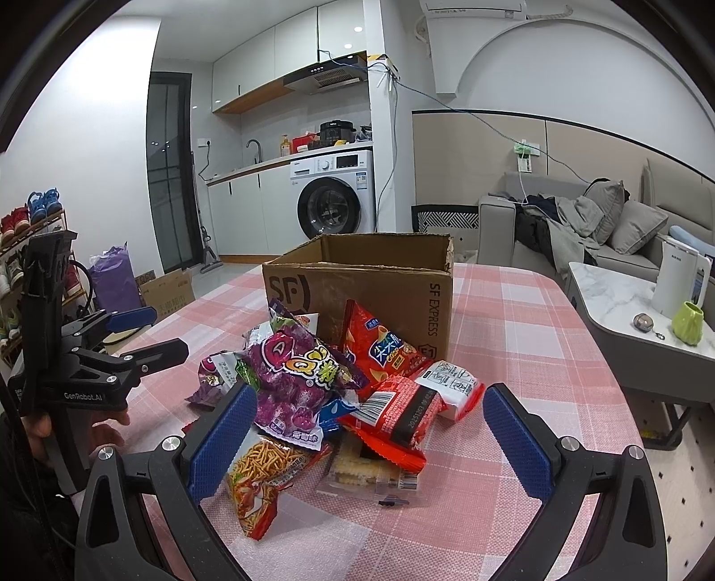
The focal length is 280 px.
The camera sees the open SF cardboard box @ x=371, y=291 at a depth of 255 mm.
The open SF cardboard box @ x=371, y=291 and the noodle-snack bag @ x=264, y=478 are 182 mm apart.
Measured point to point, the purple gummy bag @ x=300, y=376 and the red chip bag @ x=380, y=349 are 94 mm apart.
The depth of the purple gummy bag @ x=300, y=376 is 164 mm.
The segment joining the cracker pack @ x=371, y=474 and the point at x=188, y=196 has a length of 3010 mm.
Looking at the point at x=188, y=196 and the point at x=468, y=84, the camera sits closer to the point at x=468, y=84.
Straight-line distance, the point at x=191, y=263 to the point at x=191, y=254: 106 mm.
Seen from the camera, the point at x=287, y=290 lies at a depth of 294 mm.
